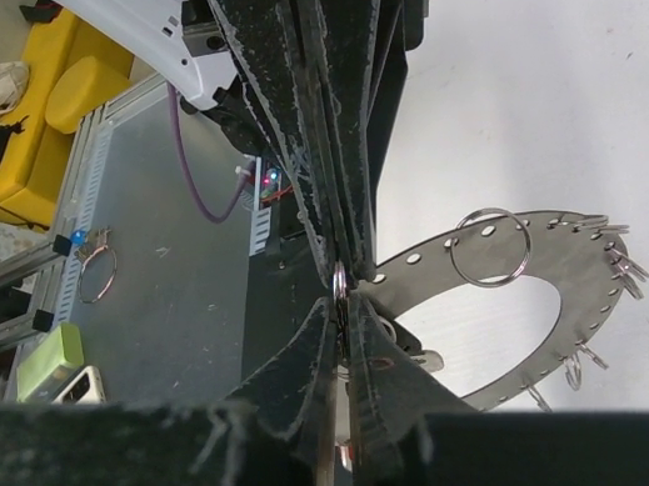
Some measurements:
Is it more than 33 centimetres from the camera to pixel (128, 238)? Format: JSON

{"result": true}

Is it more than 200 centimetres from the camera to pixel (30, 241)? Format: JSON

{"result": true}

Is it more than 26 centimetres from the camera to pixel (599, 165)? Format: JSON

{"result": true}

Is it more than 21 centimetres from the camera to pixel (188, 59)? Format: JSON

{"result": true}

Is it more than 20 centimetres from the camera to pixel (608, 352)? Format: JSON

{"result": true}

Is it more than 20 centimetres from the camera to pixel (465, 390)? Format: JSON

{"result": true}

